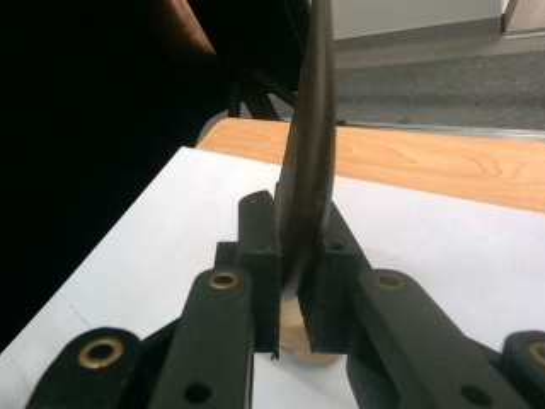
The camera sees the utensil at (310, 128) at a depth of 7.4 cm.
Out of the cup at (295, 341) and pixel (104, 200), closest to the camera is the cup at (295, 341).
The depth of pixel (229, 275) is 7.4 cm.
